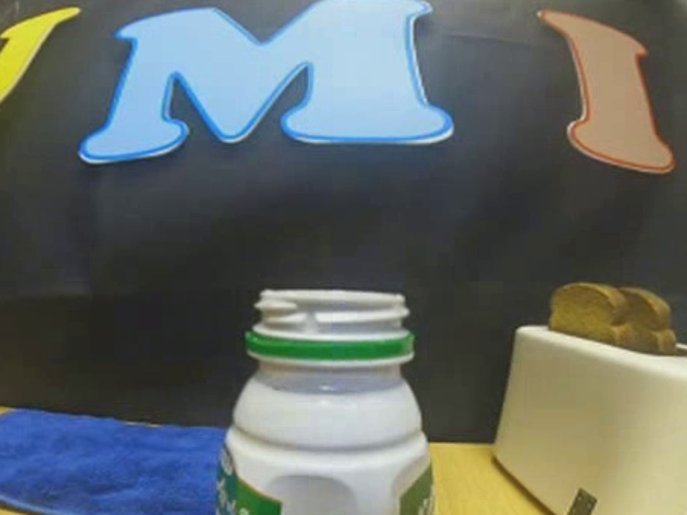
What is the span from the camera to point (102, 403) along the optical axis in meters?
0.43

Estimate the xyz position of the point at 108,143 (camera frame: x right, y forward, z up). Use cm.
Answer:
(-23.1, 42.4, 15.8)

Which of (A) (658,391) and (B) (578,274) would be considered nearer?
(A) (658,391)

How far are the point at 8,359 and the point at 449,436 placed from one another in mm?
524

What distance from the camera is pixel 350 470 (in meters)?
0.09

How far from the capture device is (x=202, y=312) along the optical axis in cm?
42.5

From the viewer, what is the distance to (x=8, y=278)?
431mm

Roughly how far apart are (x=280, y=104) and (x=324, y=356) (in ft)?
1.26

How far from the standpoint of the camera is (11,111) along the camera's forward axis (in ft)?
1.41

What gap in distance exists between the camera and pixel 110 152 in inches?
16.69

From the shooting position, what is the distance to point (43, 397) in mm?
436

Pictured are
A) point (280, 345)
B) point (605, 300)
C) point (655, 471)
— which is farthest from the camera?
point (605, 300)

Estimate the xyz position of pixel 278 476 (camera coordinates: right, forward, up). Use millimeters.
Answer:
(-13, 88, -53)

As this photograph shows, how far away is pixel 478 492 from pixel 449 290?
0.21 metres

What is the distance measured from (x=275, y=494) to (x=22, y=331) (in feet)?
1.63

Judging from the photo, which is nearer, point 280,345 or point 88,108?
point 280,345

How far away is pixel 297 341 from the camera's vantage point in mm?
99

